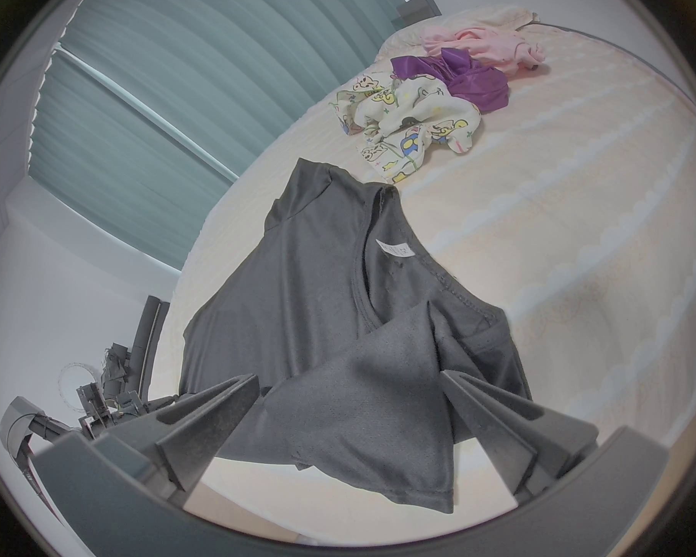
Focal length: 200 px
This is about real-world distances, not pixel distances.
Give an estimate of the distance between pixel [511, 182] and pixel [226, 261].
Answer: About 57.4 cm apart.
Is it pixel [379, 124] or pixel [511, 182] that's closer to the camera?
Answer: The nearer one is pixel [511, 182].
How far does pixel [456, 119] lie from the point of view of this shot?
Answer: About 16.6 cm from the camera.
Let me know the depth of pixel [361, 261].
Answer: It's 19.4 cm away.
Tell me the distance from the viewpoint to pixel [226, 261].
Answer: It's about 46.9 cm away.
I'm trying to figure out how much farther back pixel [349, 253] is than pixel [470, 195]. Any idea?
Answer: Pixel [349, 253] is farther by 5.2 cm.
